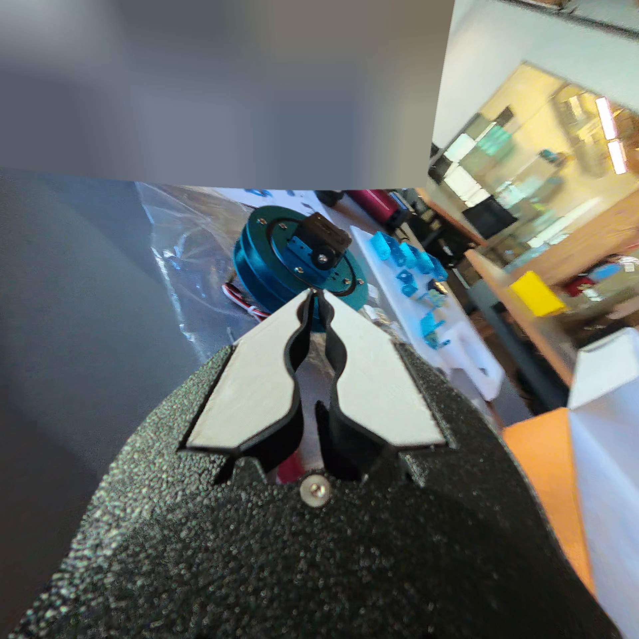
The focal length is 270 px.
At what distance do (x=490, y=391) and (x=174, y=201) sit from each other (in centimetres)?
50.4

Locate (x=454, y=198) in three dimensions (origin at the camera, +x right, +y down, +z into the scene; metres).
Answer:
(2.364, -2.108, 4.685)

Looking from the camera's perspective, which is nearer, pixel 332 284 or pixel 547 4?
pixel 332 284

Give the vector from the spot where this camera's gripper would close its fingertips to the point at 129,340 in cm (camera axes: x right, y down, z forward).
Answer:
(-12.4, 2.9, 2.5)

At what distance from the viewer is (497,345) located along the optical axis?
3.078 m

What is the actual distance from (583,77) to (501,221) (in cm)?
307.9

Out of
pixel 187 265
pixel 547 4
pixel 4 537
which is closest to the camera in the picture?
pixel 4 537

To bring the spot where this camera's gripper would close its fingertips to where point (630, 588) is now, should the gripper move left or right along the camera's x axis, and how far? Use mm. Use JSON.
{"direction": "right", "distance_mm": 268}

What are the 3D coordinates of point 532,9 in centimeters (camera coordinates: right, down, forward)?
(322.5, -470.0, 406.8)

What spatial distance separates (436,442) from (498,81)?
251.77 inches

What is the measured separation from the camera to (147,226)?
242 mm

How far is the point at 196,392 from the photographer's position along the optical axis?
77mm

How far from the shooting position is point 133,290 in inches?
7.83

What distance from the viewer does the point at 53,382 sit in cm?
14.3

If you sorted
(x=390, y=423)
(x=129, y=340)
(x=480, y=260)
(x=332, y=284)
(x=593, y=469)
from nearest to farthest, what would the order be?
1. (x=390, y=423)
2. (x=129, y=340)
3. (x=332, y=284)
4. (x=593, y=469)
5. (x=480, y=260)

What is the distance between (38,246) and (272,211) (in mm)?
163

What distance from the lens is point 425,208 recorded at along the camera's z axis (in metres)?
1.755

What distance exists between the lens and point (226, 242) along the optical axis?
0.952 ft

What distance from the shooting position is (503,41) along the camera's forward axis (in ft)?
14.210

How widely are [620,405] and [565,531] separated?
0.433m

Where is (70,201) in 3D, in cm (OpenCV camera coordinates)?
(-19.7, -9.3, 21.2)

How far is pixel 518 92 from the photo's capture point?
409.2 cm

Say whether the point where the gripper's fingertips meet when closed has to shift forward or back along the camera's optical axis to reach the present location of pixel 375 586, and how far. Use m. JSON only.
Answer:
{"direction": "back", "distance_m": 0.112}

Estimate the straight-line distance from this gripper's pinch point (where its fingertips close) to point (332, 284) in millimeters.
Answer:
69

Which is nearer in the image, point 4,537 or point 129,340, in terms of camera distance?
point 4,537
